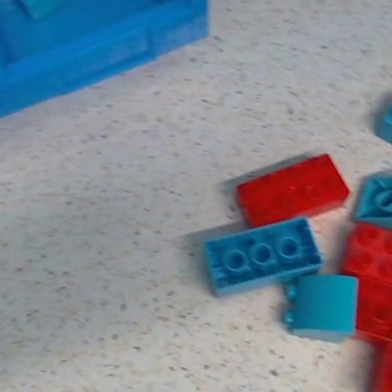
Prompt: What's the distance from my viewpoint to the bin at (80, 55)? Use meters.
Response: 0.331 metres.

Prompt: Next, the distance between the point at (209, 180) and the bin at (80, 55). Use meters.
Response: 0.118 metres.

Prompt: Does the camera see the point at (209, 180) from a shorter distance than the point at (359, 333)? (Y/N)
Response: N.

Prompt: How much is the distance from the point at (28, 136) to the point at (313, 283)? Use meters.
Response: 0.221 metres.

Prompt: From where the camera stands, is the point at (28, 136) or the point at (8, 363) closer?
Response: The point at (8, 363).

Prompt: Checking: how far is the point at (330, 77) from my camera right now? Use meters.
Response: 0.383 metres.

